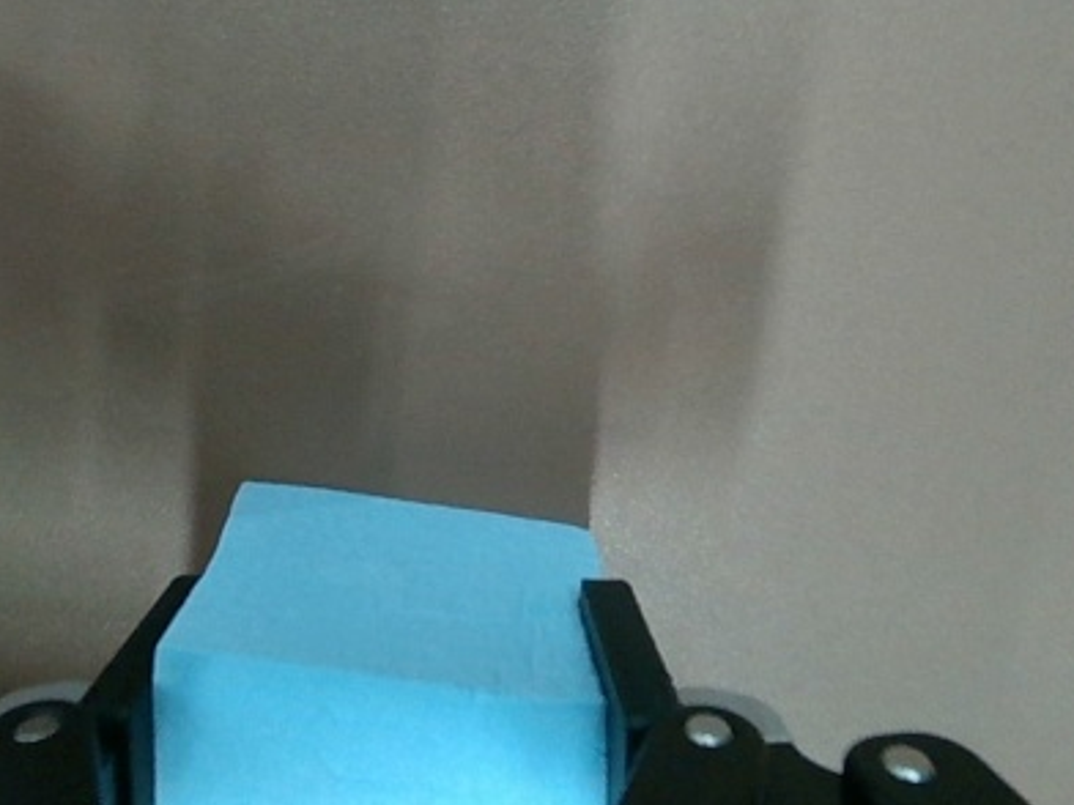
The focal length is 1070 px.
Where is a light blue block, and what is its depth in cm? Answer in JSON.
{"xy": [382, 707], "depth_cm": 12.3}
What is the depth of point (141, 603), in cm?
18.2
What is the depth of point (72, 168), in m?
0.17
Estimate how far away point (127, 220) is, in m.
0.17
